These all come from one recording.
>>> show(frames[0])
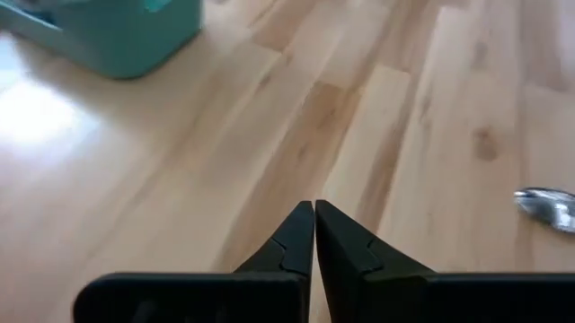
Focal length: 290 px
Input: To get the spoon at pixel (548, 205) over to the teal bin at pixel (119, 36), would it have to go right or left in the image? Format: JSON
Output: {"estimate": "left"}
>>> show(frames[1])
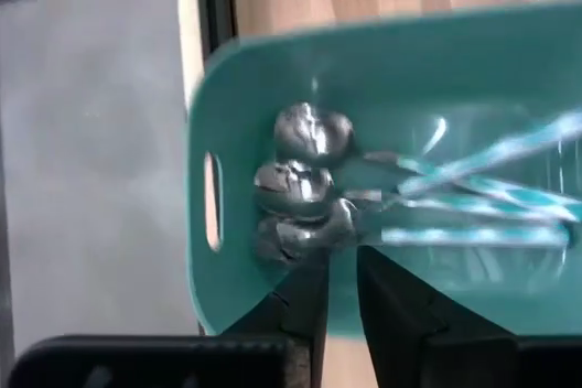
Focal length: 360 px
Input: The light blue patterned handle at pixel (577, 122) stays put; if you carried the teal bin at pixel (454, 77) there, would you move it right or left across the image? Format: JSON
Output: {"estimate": "right"}
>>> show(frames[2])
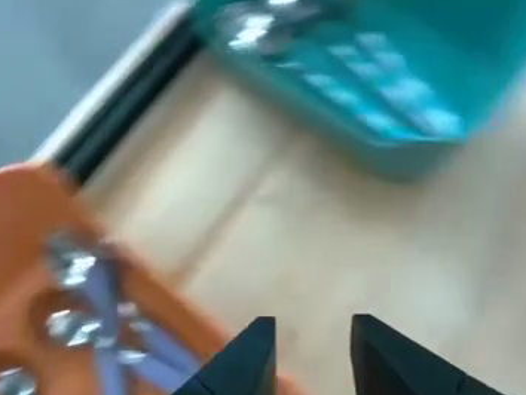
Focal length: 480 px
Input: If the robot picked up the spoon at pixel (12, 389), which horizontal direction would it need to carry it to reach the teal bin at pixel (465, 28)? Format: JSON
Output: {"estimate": "right"}
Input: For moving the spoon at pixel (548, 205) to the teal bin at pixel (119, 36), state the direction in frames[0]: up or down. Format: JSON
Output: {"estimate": "up"}
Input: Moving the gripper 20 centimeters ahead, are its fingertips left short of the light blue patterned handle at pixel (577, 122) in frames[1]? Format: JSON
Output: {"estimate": false}
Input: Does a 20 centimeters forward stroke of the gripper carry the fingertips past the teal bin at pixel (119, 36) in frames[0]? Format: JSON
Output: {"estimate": true}
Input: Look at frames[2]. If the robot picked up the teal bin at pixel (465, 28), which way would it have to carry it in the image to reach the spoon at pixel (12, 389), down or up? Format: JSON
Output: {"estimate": "down"}
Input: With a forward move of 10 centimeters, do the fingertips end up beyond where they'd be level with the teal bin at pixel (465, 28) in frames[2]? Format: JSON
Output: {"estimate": false}
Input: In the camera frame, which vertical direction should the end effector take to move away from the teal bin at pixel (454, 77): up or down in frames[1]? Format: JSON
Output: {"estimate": "down"}
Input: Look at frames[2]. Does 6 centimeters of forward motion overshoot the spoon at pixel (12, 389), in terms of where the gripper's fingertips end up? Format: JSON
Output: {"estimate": false}
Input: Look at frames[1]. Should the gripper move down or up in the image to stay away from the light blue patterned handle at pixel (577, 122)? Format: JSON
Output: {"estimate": "down"}
